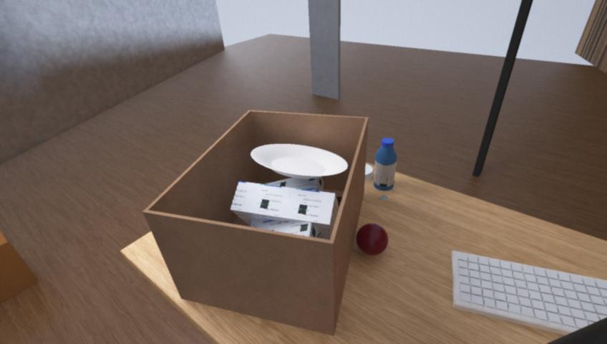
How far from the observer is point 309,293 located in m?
0.49

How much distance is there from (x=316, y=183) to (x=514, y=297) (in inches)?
16.07

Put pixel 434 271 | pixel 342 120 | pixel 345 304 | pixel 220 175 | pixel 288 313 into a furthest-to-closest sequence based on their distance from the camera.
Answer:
1. pixel 342 120
2. pixel 220 175
3. pixel 434 271
4. pixel 345 304
5. pixel 288 313

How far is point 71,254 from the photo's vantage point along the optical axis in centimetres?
168.8

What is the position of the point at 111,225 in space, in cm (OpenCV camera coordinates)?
(-112.1, 31.1, 186.1)

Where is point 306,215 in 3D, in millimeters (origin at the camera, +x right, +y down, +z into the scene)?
(5, 79, 585)

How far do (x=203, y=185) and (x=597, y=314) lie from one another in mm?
725

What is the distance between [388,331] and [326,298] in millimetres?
144

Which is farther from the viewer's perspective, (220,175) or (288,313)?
(220,175)

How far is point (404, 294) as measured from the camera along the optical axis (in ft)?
1.95

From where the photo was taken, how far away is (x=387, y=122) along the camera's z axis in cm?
276.8

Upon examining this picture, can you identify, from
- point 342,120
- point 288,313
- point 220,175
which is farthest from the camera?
point 342,120

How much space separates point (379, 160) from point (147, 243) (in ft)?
1.96

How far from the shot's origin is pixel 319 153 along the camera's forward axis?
0.77 m

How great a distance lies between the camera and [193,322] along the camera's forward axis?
59.0 centimetres

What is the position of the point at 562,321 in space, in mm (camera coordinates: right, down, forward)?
(421, 242, 518)

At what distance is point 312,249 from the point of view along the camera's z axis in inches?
17.02

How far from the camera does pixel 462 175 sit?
206.6cm

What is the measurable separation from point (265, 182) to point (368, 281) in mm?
421

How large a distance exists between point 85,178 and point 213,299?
2.24m

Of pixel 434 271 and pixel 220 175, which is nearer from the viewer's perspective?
pixel 434 271

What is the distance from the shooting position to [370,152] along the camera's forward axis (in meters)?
2.37

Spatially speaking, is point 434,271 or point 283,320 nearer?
point 283,320
